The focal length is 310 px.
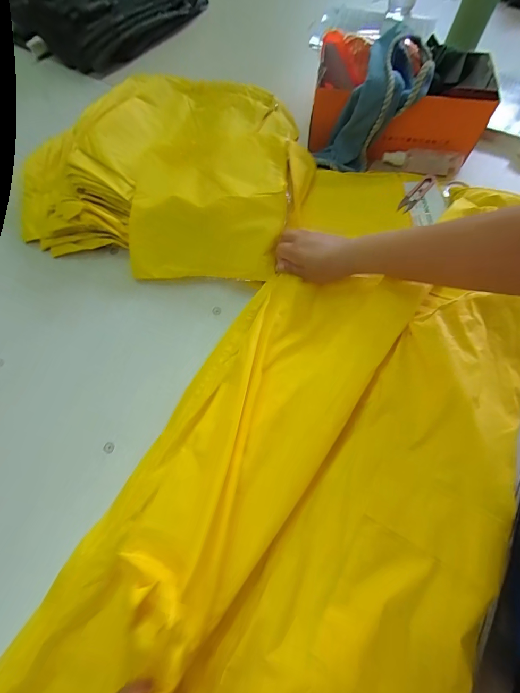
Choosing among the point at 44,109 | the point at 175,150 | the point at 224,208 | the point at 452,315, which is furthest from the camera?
the point at 44,109

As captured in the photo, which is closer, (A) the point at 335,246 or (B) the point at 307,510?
(B) the point at 307,510

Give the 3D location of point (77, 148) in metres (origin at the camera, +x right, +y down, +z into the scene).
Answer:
(-0.301, -0.328, 0.517)

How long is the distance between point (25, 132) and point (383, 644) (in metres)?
1.098

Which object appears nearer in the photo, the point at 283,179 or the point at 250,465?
the point at 250,465

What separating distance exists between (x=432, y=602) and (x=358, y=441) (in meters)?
0.167

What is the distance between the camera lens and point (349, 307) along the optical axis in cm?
42.9

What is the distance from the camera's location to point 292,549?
0.344 meters

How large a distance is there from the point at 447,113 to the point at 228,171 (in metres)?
0.392

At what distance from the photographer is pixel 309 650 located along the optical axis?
29.9 cm

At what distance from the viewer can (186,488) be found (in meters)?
0.327

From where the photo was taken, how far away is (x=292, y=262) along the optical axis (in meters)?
0.452

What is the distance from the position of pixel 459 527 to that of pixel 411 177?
1.896 feet

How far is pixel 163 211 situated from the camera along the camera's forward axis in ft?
1.630

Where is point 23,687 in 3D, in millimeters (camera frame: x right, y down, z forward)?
(-237, 342, 314)

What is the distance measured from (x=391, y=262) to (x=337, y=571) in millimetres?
355

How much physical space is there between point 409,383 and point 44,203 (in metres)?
0.652

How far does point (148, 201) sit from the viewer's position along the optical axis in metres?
0.504

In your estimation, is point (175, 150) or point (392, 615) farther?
point (175, 150)

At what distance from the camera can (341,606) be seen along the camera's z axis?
315 mm

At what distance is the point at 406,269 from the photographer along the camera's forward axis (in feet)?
1.261

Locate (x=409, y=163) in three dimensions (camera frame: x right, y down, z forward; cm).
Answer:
(29.0, -35.6, 60.9)

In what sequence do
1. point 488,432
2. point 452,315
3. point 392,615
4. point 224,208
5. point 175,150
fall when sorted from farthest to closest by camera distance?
point 175,150 → point 224,208 → point 452,315 → point 488,432 → point 392,615
